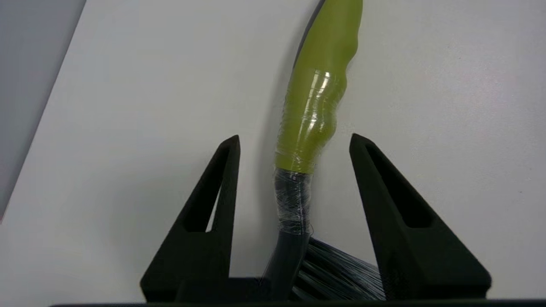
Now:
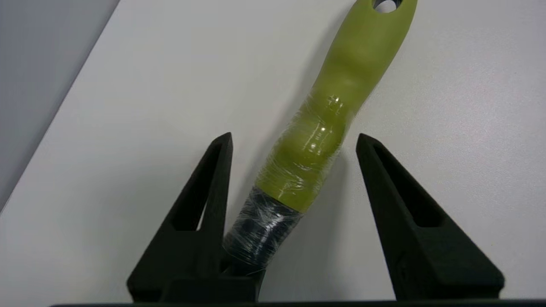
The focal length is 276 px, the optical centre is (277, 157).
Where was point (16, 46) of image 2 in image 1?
out of view
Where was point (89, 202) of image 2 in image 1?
[77, 196]
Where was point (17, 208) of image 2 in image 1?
[18, 208]
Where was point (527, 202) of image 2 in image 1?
[434, 155]
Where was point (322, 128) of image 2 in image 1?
moved
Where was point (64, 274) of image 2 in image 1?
[65, 259]
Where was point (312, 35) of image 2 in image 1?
[245, 31]
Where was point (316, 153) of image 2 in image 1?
moved
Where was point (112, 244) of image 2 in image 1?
[102, 229]
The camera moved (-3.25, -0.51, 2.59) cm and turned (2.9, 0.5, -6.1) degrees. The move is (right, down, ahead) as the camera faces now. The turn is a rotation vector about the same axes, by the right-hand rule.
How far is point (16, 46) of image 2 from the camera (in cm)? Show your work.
Same point in image 1: out of view, so can't triangulate
Estimated depth: about 13.7 cm
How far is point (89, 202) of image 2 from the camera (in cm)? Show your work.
Same point in image 1: (77, 196)
Lens distortion: small
With the camera's turn undone = (77, 196) rotated by (-2.9, -0.5, 6.1) degrees = (68, 189)
Shift in x = 68 - 89 = -21 px
Pixels from centre = 68 - 277 = -209 px
Depth = (focal length * move right - pixels from centre * move ahead) / shift = (276 * (-3.25) - (-209) * 2.59) / (-21) = (-897 - (-541.31)) / (-21) = -355.69 / (-21) = 16.9 cm
